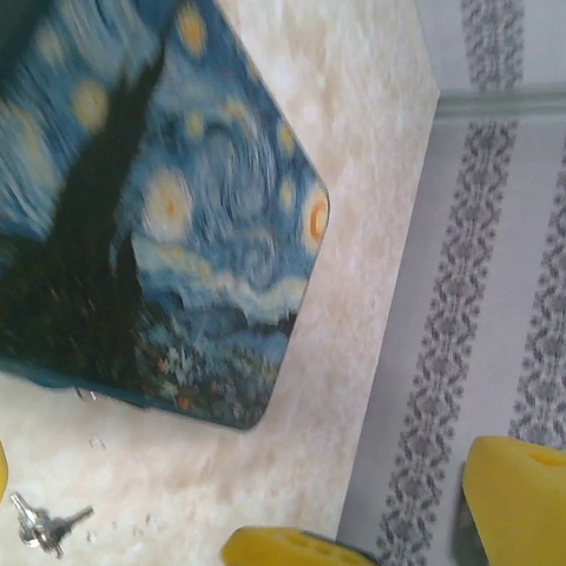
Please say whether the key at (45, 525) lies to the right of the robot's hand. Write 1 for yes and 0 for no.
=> 0
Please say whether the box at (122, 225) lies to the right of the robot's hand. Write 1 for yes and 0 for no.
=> 0
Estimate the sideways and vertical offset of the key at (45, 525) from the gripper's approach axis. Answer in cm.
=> left: 9.1 centimetres / down: 12.7 centimetres
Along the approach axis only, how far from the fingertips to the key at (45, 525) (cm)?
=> around 7.8 centimetres
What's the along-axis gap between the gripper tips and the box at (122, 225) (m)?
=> around 0.058 metres
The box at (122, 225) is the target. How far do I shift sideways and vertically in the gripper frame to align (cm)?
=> left: 3.3 centimetres / up: 2.9 centimetres
